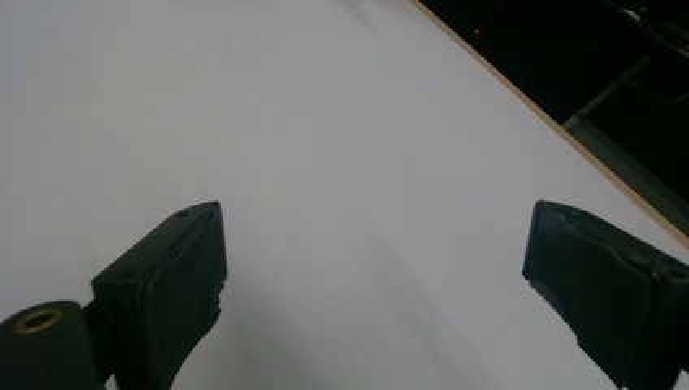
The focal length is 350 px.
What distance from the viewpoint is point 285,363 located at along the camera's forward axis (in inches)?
4.99

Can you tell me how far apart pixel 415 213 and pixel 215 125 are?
120 millimetres

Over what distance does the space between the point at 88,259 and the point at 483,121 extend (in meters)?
0.31

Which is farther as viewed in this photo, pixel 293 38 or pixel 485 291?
pixel 293 38

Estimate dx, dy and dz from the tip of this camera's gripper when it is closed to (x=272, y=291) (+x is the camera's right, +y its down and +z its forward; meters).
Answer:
(-0.037, 0.032, 0.029)

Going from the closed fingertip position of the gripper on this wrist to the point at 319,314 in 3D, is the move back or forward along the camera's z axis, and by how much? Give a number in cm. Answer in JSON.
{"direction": "forward", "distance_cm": 3.1}

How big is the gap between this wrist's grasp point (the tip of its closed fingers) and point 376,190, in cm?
9.3

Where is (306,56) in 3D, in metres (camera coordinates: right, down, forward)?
(-0.028, -0.104, 0.265)

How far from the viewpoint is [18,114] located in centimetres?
14.2

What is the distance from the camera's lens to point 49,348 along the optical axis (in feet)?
0.16

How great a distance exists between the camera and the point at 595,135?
57.90 inches

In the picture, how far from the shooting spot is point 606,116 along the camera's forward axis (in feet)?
4.75

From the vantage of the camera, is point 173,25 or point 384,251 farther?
point 173,25

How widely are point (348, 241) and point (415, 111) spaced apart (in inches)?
5.97

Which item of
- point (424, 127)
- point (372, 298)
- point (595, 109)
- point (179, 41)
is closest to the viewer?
point (372, 298)

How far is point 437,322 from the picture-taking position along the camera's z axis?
0.17 metres

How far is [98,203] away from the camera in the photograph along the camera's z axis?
0.13 m

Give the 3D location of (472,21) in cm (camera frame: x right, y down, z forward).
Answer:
(64.1, -86.4, 175.5)

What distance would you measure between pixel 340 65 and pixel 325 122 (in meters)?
0.08

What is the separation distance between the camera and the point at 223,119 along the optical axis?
0.19 meters

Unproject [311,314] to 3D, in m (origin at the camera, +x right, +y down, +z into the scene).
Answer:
(-0.013, 0.048, 0.142)

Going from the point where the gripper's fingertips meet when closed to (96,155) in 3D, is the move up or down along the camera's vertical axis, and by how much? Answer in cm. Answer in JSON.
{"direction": "up", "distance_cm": 2.3}

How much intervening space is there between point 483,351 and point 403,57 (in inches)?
10.63

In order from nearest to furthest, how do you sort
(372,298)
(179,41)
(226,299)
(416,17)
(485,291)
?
(226,299) → (372,298) → (485,291) → (179,41) → (416,17)

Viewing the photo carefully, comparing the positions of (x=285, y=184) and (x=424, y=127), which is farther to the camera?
(x=424, y=127)

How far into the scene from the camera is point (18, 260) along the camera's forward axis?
0.11 metres

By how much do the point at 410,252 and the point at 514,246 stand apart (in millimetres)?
86
